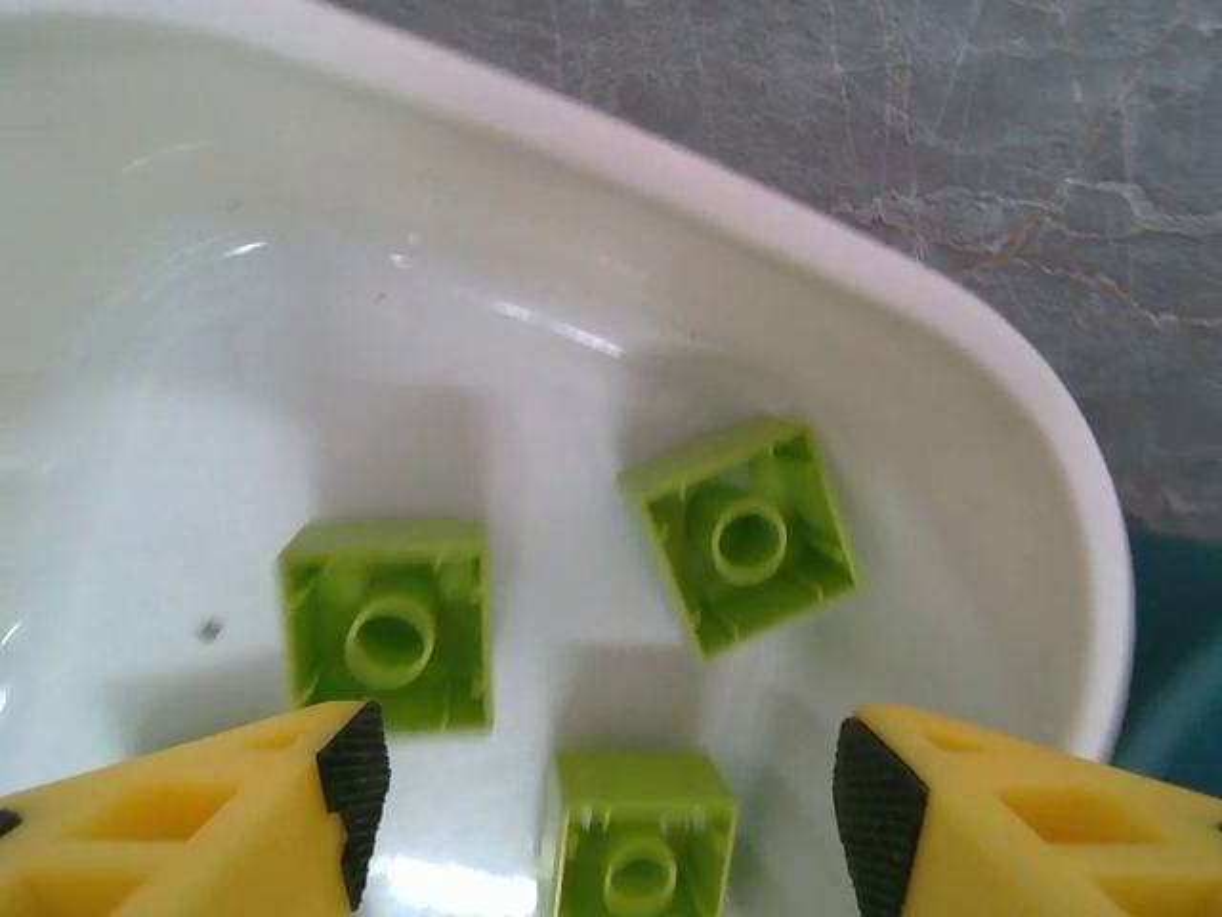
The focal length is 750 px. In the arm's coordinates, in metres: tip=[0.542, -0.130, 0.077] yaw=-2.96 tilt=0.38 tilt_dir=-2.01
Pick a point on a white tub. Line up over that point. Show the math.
White tub: pixel (993, 363)
Going straight down, the gripper lands at: (554, 607)
Error right in the picture ≈ 0.043 m
Error up in the picture ≈ 0.046 m
Picture right, in the arm's axes = (cos(yaw), sin(yaw)) = (cos(-2.96), sin(-2.96)) = (-0.984, -0.181)
Picture up, in the arm's axes = (-sin(yaw), cos(yaw)) = (0.181, -0.984)
Move = error right × picture right + error up × picture up = 0.043 × (-0.984, -0.181) + 0.046 × (0.181, -0.984) = (-0.034, -0.053) m
Goal = tip + move = (0.542, -0.130) + (-0.034, -0.053) = (0.508, -0.183) m
Length of the move = √((-0.034)² + (-0.053)²) = 0.063 m
Lined up before moving (within 0.02 m)? 0.063 ≥ 0.02, so no
